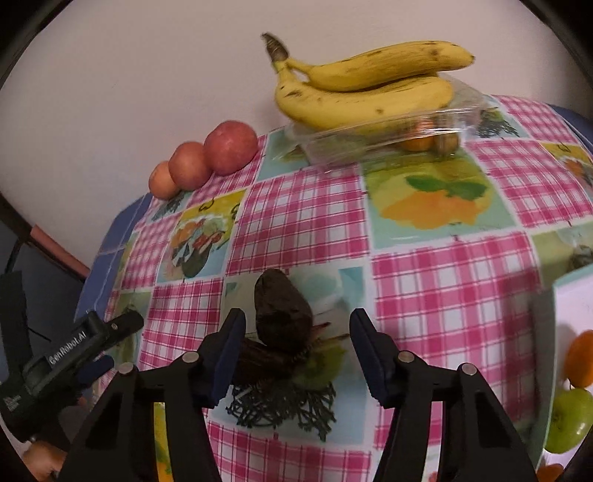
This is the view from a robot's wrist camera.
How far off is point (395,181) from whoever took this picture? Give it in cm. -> ~17.0 cm.
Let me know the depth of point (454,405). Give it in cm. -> ~5.0 cm.
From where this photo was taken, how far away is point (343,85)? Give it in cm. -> ~16.2 cm.
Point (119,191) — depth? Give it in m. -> ~0.461 m.
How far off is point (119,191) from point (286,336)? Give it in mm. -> ~618 mm.
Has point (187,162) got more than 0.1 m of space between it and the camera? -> Yes.
